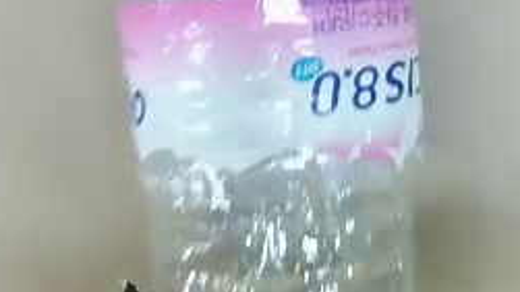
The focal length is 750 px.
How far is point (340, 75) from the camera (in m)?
0.129
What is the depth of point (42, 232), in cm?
17.5
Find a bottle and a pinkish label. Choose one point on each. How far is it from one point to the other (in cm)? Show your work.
Bottle: pixel (270, 44), depth ≈ 12.5 cm
Pinkish label: pixel (247, 77), depth ≈ 12.6 cm
Offset across the image ≈ 0.7 cm
Depth offset = 12.6 − 12.5 = 0.1 cm
Distance = √(offset across the image² + depth offset²) = √(0.7² + 0.1²) = 0.7 cm
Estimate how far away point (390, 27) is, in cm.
13.4
